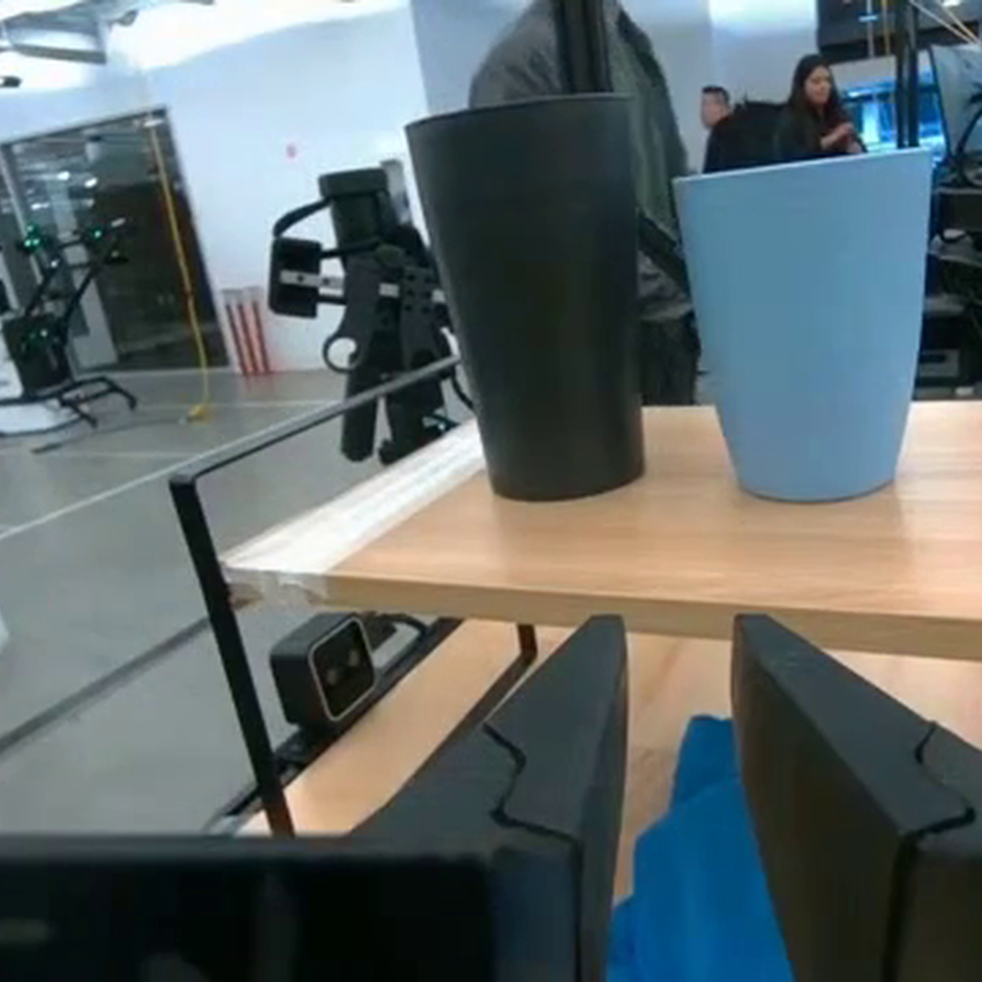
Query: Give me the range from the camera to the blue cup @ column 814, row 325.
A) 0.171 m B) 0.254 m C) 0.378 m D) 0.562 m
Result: B
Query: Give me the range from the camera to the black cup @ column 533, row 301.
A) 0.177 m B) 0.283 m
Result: B
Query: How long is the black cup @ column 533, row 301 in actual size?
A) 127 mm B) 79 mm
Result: A
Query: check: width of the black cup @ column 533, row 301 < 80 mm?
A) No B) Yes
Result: B
